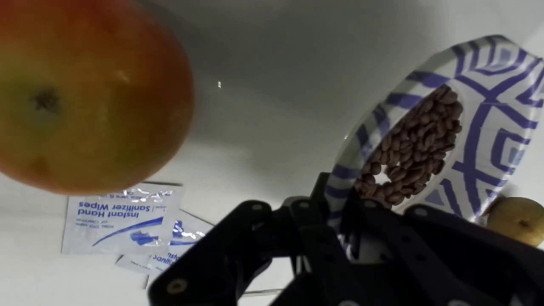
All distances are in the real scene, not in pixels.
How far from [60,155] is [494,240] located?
0.139 meters

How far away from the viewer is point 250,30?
0.517ft

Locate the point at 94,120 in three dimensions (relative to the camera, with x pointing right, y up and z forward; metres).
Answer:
(-0.052, 0.010, 0.091)

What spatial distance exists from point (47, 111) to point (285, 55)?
0.118 metres

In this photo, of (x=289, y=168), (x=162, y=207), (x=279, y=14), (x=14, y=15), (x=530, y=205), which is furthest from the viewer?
(x=530, y=205)

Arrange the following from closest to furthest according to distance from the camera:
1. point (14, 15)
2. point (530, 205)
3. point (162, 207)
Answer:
point (14, 15) < point (162, 207) < point (530, 205)

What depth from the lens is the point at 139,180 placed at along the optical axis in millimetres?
112

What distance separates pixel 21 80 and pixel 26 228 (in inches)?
4.29

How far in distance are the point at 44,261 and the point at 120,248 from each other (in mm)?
37

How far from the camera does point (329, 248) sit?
9.3 cm

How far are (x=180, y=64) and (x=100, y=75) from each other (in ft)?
0.092

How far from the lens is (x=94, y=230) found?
17.3 cm

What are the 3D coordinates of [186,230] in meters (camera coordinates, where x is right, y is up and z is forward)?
(-0.056, -0.049, 0.201)

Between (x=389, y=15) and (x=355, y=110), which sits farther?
(x=355, y=110)

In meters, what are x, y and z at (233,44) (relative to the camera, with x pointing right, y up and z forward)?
(-0.020, 0.056, 0.157)

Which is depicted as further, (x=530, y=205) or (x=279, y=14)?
(x=530, y=205)

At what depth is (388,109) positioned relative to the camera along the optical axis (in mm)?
124

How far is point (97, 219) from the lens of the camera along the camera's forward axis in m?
0.170

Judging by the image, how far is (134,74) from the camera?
0.305 ft

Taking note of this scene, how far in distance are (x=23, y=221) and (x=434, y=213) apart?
18.9cm

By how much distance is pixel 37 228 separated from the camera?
0.524ft

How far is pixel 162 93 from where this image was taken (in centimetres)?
10.1
